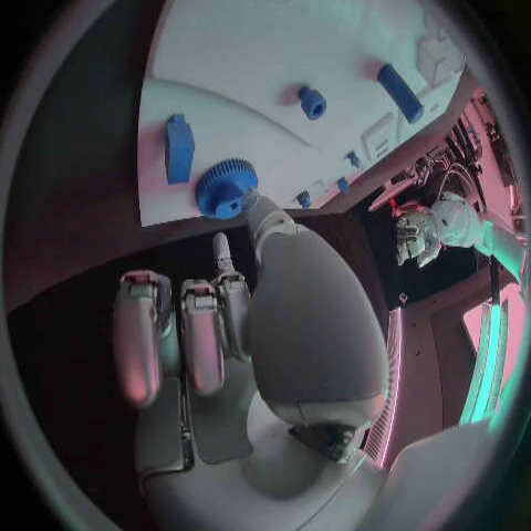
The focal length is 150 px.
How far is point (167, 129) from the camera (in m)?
0.051
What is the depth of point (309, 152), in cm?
14.0
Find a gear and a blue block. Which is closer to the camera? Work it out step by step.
Gear: at (227, 188), depth ≈ 11.4 cm
Blue block: at (177, 147), depth ≈ 5.1 cm
Depths: 5.1 < 11.4
Closer: blue block
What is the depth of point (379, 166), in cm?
27.2
